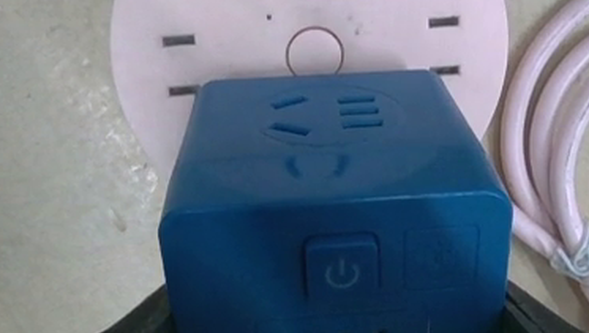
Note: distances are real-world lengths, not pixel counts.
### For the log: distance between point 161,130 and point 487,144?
I'd say 10.1 centimeters.

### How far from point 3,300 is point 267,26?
Looks like 13.1 centimeters.

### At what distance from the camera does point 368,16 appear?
17.0 centimeters or so.

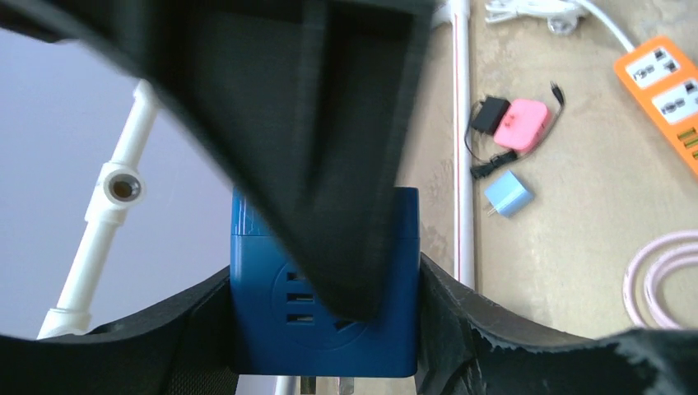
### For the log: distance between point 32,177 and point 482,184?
I'd say 61.5 centimeters.

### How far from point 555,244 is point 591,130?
Looks like 14.0 centimeters.

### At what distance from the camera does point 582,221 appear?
38.3 centimeters or so.

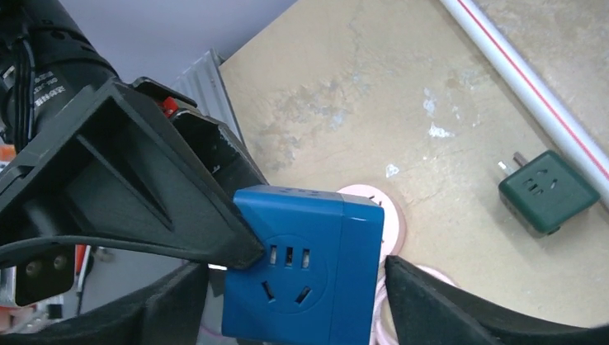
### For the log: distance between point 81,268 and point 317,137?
I'd say 53.3 centimeters.

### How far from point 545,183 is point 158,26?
Looks like 57.5 centimeters.

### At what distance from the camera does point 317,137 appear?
50.8 centimeters or so.

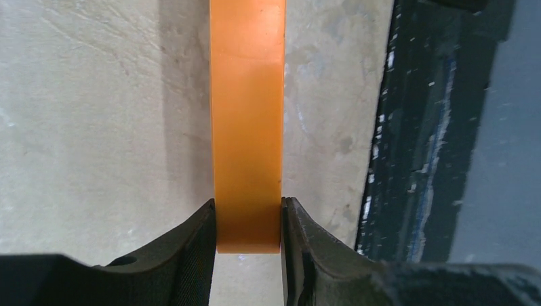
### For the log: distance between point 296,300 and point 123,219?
I'd say 11.5 centimeters.

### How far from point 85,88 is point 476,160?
Looks like 31.0 centimeters.

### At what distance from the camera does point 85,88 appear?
14.2 centimeters or so.

